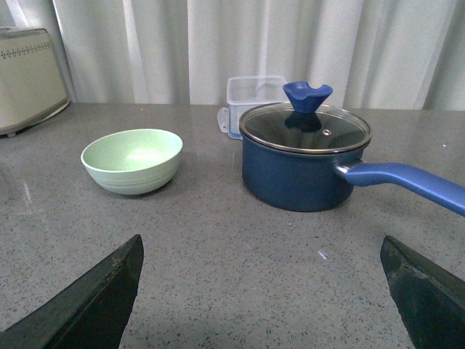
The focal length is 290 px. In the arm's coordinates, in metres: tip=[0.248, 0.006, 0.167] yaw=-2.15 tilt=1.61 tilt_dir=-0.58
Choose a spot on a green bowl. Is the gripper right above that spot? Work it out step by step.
Green bowl: at (133, 161)
Going straight down, the gripper lands: below the picture
Offset right in the picture ≈ -0.168 m
Offset up in the picture ≈ 0.336 m
Picture right, in the arm's axes = (cos(yaw), sin(yaw)) = (cos(-2.15), sin(-2.15)) = (-0.547, -0.837)
Picture up, in the arm's axes = (-sin(yaw), cos(yaw)) = (0.837, -0.547)
Move = offset right × picture right + offset up × picture up = -0.168 × (-0.547, -0.837) + 0.336 × (0.837, -0.547) = (0.373, -0.043) m
New position = tip + move = (0.248, 0.006) + (0.373, -0.043) = (0.621, -0.037) m
Distance to move = √(0.373² + (-0.043)²) = 0.375 m
Lined up (within 0.02 m)? 0.375 ≥ 0.02, so no
